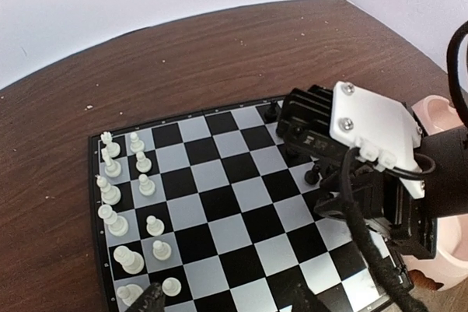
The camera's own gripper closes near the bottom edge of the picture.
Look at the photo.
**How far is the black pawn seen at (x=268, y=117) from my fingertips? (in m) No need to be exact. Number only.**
0.24

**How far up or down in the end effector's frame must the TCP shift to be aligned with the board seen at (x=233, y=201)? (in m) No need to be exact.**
down: 0.05

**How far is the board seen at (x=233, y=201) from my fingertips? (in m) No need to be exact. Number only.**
0.15

